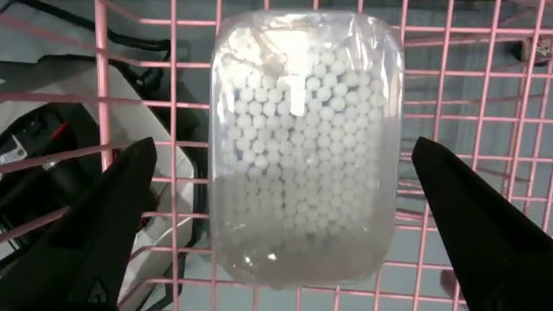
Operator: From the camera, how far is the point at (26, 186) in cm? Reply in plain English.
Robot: I'd say 59.6 centimetres.
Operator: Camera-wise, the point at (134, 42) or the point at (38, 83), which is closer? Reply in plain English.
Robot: The point at (38, 83) is in front.
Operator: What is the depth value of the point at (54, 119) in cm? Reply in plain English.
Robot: It's roughly 62.4 centimetres from the lens.
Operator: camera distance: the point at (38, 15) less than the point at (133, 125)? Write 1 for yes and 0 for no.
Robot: 0
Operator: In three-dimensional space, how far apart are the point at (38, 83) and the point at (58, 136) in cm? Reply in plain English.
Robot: They're about 10.4 centimetres apart.
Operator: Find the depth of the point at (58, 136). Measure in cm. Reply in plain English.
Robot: Roughly 62.2 centimetres from the viewpoint.
